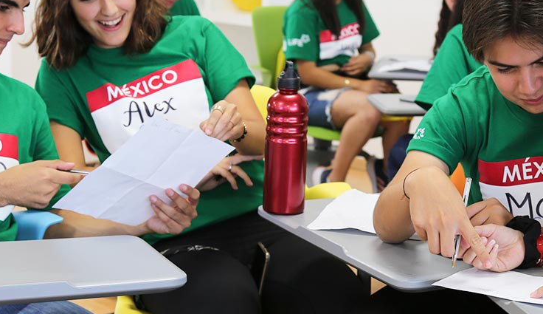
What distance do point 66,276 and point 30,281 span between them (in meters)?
0.05

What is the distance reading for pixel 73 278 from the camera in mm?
1315

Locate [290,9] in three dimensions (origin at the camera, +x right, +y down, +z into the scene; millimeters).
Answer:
(85, -662, 4106)

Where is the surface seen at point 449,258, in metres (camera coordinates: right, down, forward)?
(0.30, 0.17, 1.54)

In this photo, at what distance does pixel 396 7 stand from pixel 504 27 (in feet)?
12.6

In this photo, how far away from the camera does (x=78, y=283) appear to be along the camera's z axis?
4.23ft

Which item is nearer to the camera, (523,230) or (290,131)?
(523,230)

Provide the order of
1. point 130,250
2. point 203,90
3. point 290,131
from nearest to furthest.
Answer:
point 130,250 < point 290,131 < point 203,90

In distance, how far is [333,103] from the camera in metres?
3.96

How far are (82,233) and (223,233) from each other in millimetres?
323

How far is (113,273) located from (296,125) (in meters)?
0.56

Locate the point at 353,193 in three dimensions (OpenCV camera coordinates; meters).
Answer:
(0.17, 0.08, 1.93)

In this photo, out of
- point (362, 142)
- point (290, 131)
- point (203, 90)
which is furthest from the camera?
point (362, 142)

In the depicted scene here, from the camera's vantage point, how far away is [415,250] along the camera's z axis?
62.5 inches

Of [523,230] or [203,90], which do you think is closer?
[523,230]

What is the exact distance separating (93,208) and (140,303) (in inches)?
13.4

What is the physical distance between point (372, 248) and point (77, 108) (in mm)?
897

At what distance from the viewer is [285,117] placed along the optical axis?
178 centimetres

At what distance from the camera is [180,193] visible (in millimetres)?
1871

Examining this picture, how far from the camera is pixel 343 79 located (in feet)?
13.5

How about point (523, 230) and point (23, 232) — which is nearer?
point (523, 230)

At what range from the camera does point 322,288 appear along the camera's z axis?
6.20ft

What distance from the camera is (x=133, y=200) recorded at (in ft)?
5.84
